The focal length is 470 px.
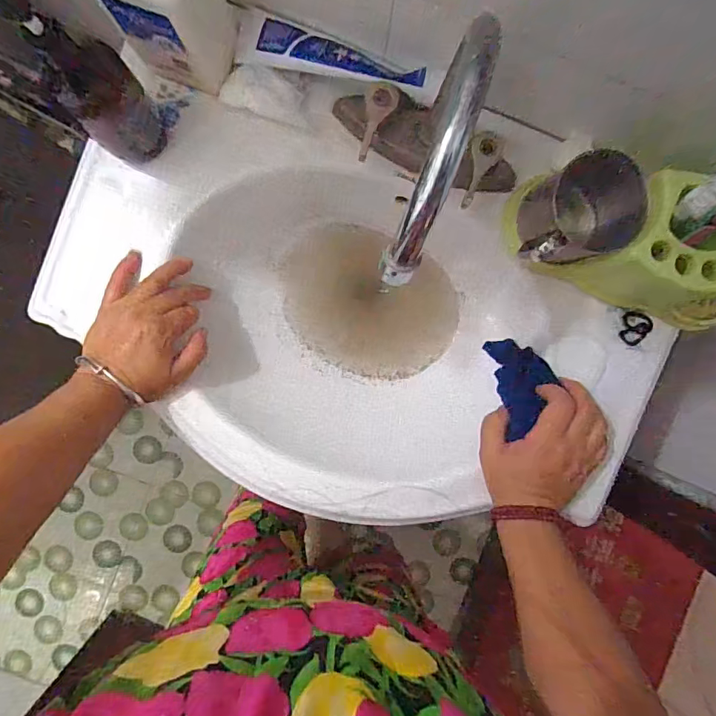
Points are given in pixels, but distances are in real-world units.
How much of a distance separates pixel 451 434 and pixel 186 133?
0.403 m

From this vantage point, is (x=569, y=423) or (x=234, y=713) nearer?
(x=234, y=713)

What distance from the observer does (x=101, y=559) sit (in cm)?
124.2

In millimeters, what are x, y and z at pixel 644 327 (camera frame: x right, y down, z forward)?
(279, -30, 460)

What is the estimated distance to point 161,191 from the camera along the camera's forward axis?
45.5 cm

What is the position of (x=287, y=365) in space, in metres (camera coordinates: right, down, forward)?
(-0.081, 0.009, 0.543)

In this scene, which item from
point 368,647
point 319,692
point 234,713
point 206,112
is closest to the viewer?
point 234,713

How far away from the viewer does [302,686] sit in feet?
0.799

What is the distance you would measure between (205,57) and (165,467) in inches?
41.57

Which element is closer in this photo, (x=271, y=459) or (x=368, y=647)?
(x=368, y=647)

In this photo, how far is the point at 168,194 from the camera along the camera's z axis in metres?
0.456

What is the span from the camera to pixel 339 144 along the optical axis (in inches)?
18.99

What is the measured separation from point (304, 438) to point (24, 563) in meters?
1.172

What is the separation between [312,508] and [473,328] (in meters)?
0.265

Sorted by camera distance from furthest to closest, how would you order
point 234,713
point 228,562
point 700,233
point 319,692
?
point 228,562, point 700,233, point 319,692, point 234,713

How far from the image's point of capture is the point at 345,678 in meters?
0.252

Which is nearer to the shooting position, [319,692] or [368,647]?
[319,692]

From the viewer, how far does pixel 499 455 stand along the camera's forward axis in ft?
1.473

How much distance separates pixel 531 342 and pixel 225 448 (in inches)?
12.86

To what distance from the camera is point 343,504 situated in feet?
1.530

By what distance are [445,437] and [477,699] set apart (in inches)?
10.02

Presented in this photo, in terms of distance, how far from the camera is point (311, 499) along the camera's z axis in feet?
1.529

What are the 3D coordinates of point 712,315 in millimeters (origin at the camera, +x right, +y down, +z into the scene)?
(329, -39, 437)
